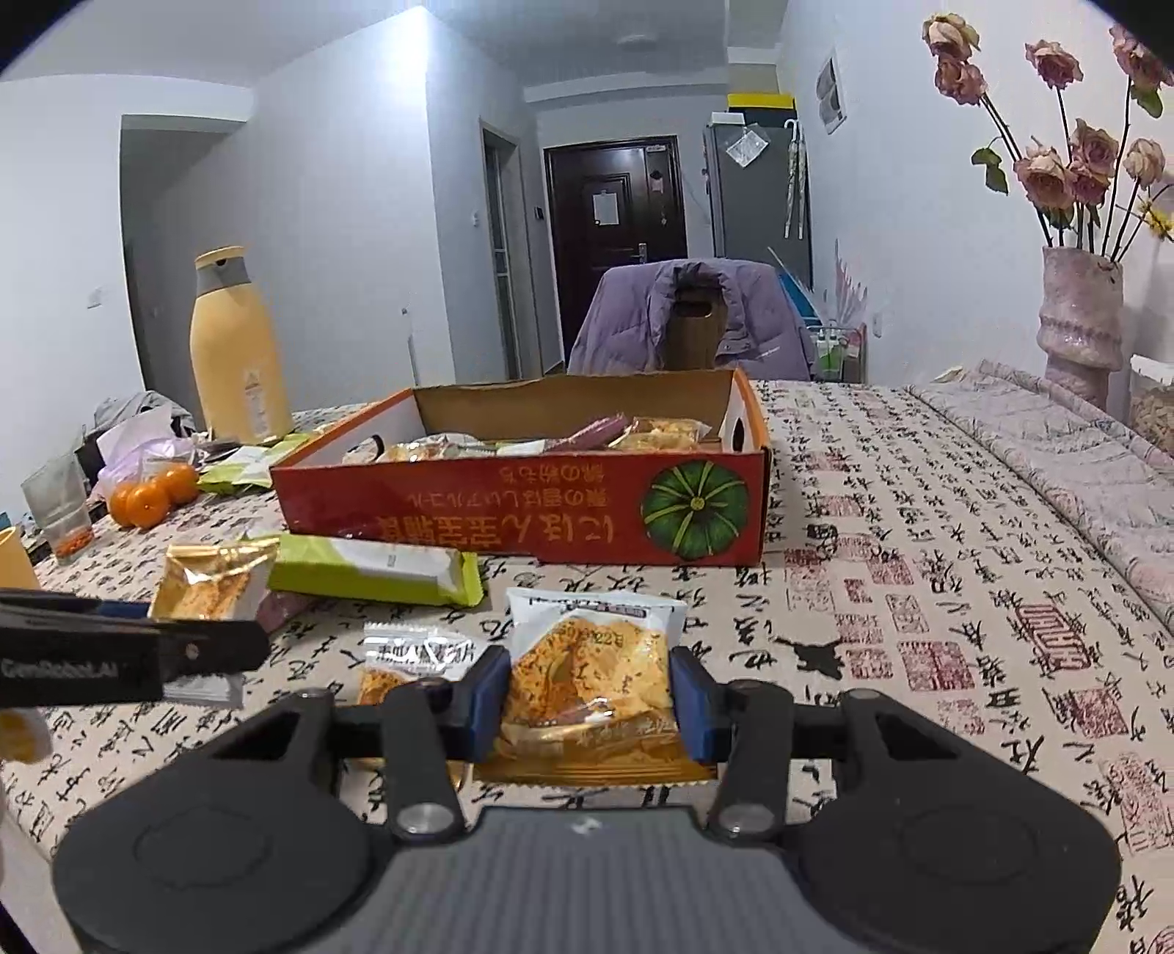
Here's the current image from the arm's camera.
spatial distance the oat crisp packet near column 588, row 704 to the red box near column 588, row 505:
7.2in.
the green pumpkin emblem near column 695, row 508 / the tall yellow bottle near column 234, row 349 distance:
27.2in.
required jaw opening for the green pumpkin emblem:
2.2in.
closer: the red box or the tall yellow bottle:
The red box.
